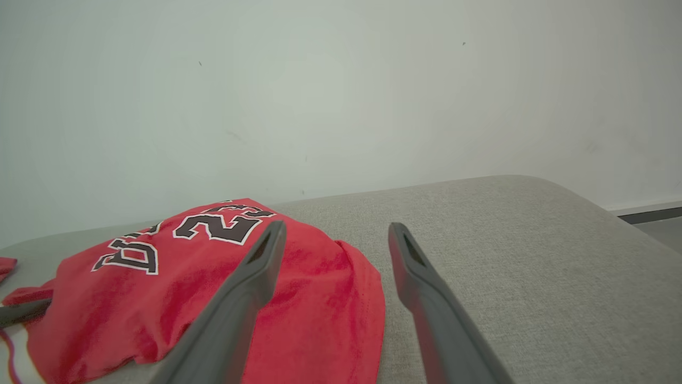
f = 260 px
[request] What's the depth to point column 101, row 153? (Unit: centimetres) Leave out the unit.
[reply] 54.8
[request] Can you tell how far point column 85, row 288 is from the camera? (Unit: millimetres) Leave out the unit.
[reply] 201
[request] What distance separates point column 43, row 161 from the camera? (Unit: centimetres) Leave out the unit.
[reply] 55.1
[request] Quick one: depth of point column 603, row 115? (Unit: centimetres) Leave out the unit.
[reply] 53.7
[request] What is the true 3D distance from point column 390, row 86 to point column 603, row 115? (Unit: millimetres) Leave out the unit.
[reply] 475
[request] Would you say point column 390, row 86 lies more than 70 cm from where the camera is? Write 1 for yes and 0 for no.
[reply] 0
